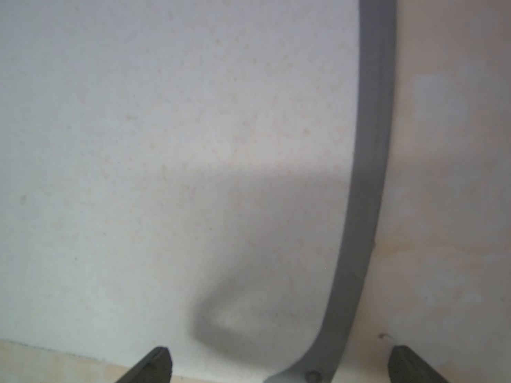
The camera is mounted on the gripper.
Prompt: Before grasping the cutting board near <133, 143>, what lateral and vertical alignment move is needed, in millimeters?
Response: 60 left, then 70 up

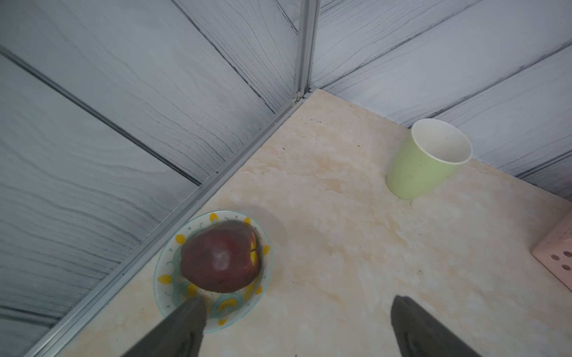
Prompt: Before grasping the green mug near <424, 161>, what lateral and vertical alignment move is needed, in millimeters?
Response: 168 right, then 1 up

